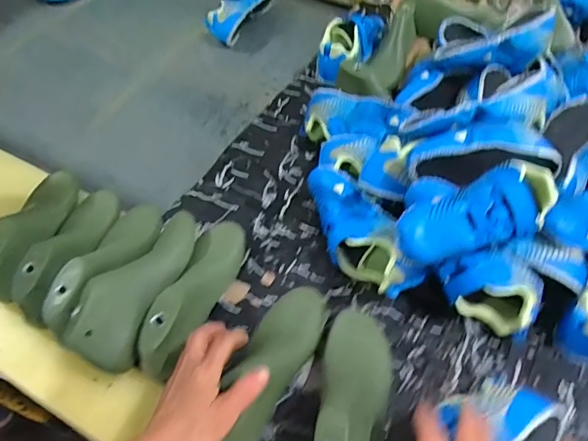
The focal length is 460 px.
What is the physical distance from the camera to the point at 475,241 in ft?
1.565

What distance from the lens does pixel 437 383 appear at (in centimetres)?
53.4

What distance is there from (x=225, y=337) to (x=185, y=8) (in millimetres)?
895

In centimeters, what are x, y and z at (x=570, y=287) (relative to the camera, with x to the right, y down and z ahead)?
(32.9, 8.0, 54.8)

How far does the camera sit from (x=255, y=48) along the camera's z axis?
1.031 meters

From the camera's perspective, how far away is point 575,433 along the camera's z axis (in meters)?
0.495

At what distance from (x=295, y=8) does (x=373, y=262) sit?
2.517 feet

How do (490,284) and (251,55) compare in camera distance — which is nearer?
(490,284)

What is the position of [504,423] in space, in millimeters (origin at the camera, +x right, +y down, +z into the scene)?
(196, 189, 430)

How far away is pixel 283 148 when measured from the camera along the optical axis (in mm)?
769

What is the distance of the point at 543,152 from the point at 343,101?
0.294 meters

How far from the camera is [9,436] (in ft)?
3.785

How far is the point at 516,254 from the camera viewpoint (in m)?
0.560

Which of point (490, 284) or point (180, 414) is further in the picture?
point (490, 284)

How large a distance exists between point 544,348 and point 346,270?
25.3 cm

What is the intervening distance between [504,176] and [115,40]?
84.5 cm

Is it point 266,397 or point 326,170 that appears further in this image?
point 326,170

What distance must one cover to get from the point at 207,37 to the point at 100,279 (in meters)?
0.684

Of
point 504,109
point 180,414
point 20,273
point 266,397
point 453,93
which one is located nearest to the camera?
point 180,414

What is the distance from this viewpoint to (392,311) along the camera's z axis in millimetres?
589

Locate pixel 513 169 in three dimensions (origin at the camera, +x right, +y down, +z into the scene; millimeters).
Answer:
(232, -54, 488)

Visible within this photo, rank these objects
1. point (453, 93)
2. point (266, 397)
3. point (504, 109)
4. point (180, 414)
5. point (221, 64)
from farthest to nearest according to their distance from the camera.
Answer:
1. point (221, 64)
2. point (453, 93)
3. point (504, 109)
4. point (266, 397)
5. point (180, 414)

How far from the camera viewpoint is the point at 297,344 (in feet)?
1.719
